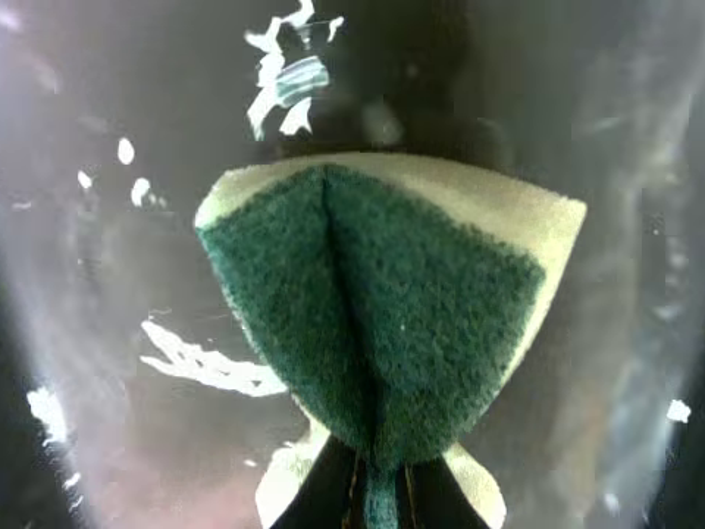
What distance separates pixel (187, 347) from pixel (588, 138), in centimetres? About 10 centimetres.
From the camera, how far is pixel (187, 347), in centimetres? About 12 centimetres.
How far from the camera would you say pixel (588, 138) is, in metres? About 0.09 metres.
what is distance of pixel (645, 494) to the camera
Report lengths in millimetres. About 135 millimetres.
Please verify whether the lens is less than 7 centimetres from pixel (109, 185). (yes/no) No.
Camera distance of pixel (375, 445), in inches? About 3 inches.
